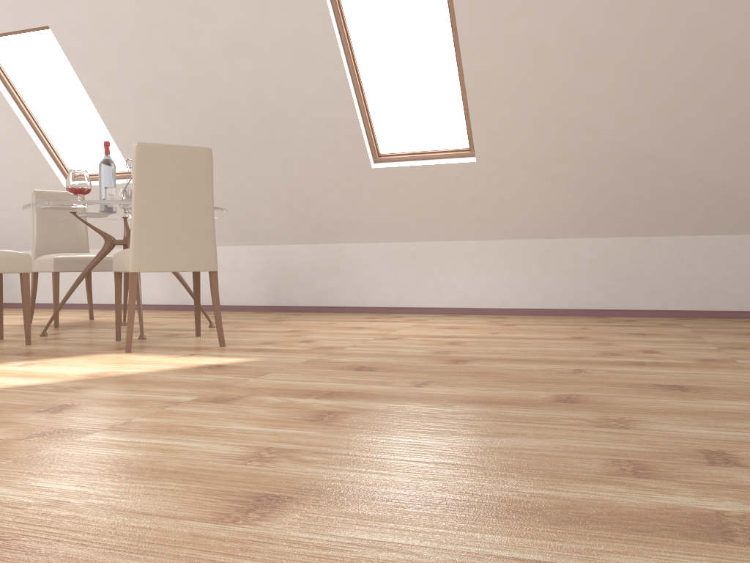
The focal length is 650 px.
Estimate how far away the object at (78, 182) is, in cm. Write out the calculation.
Opposite edges: (79, 169), (79, 200)
Physical span: about 17.3 cm
Span in the image = 200 - 169 = 31 px
Distance from the camera = focal length * physical span / span in the image = 650 * 17.3 / 31 = 362.7 cm
